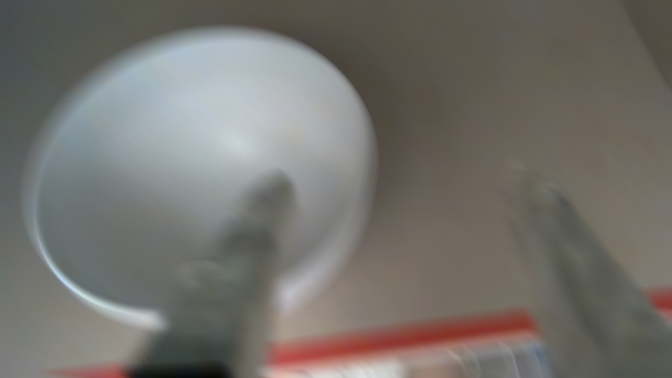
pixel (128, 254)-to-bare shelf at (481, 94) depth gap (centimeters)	7.6
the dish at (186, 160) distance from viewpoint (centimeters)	21.9
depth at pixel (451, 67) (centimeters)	26.8
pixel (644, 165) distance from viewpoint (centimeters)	22.2
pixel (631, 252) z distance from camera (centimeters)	20.1
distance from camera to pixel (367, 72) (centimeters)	27.1
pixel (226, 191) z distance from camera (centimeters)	21.7
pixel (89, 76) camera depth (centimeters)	28.2
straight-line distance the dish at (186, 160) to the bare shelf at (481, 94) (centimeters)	15.4
